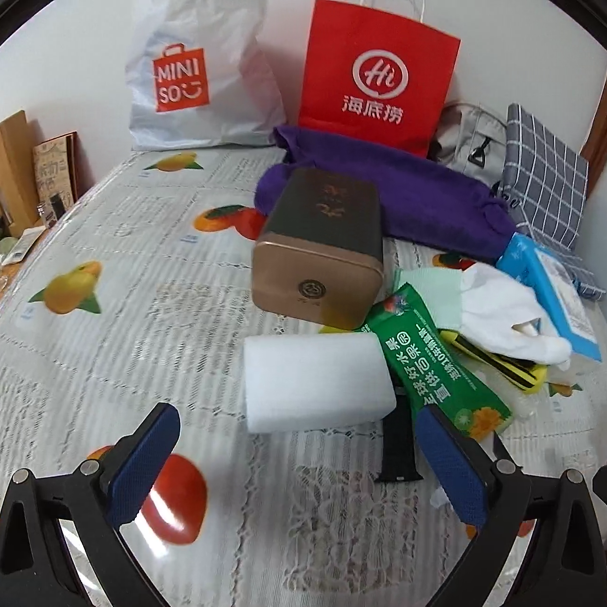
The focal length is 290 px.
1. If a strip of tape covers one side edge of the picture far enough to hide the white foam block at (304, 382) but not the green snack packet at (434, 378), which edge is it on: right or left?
Left
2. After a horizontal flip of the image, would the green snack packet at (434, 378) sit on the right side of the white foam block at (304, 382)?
No
